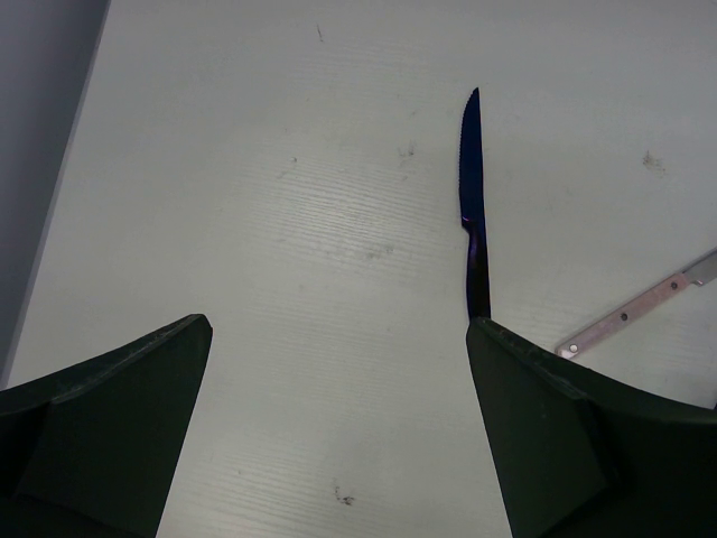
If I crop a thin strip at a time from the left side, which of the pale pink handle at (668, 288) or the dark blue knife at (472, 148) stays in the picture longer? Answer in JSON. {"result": "the pale pink handle"}
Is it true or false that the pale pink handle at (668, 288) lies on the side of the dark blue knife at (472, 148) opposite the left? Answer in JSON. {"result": "true"}
